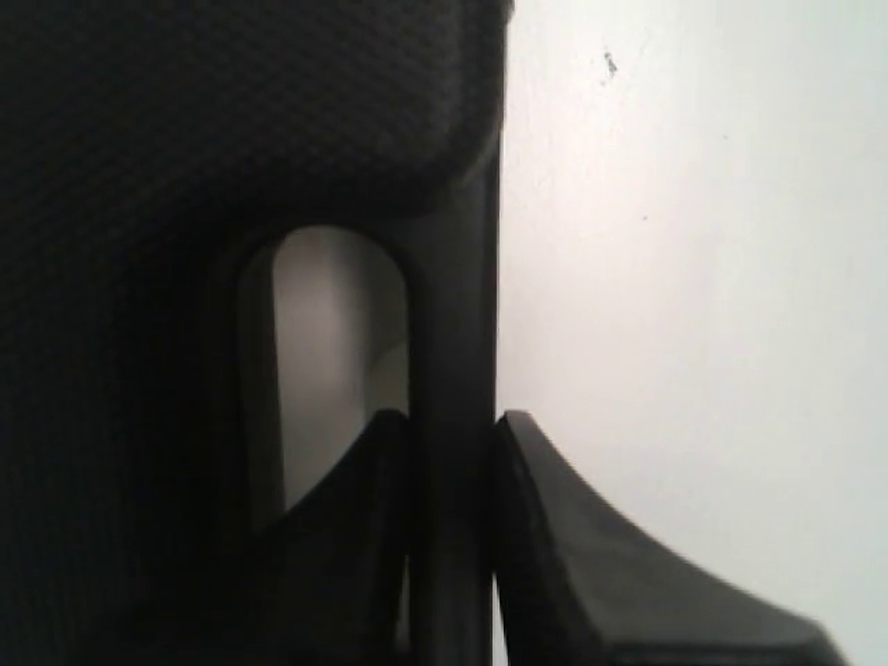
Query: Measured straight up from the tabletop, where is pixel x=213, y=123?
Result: Approx. 5.4 centimetres.
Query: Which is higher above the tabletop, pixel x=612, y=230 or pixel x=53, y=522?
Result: Pixel x=53, y=522.
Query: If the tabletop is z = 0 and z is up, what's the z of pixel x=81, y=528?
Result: Approx. 5.4 centimetres.
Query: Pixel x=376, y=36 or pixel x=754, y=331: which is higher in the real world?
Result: Pixel x=376, y=36.
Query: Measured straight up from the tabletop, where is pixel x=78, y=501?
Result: Approx. 5.4 centimetres.
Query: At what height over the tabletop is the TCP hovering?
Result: Approx. 3.0 centimetres.
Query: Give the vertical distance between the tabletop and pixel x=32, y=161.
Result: Approx. 5.4 centimetres.
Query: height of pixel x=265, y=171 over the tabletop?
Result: Approx. 5.3 centimetres.
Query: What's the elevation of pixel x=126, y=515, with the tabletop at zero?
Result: Approx. 5.3 centimetres.
